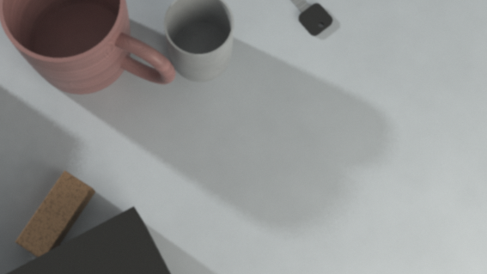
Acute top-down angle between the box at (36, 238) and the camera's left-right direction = 58 degrees
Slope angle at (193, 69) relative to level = 89 degrees
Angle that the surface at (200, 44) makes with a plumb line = 90 degrees
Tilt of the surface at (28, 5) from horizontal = 87 degrees
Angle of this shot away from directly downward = 15 degrees
